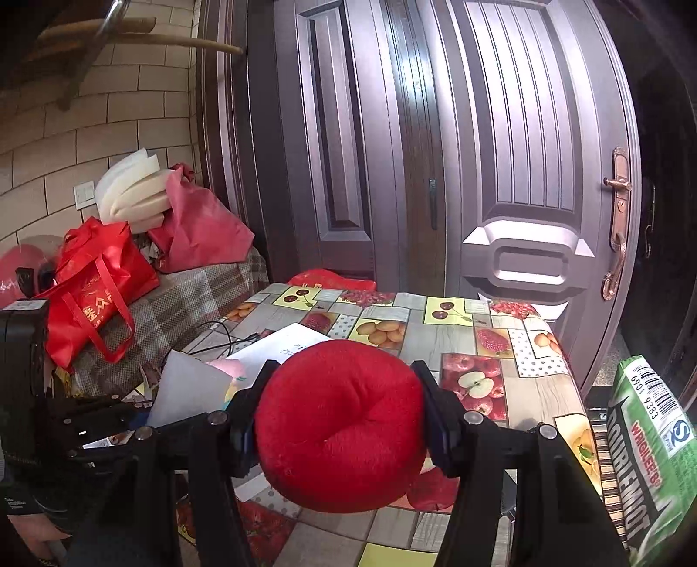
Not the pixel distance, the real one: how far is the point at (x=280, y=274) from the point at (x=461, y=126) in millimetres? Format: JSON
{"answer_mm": 871}

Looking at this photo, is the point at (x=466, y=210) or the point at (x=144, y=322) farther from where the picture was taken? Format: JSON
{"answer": "point at (x=466, y=210)"}

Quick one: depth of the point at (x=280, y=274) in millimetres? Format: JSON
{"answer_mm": 1055}

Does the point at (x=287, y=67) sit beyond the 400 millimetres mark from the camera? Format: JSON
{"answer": true}

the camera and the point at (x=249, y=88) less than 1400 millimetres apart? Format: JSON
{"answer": true}

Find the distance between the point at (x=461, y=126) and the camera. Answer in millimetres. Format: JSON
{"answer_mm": 685}

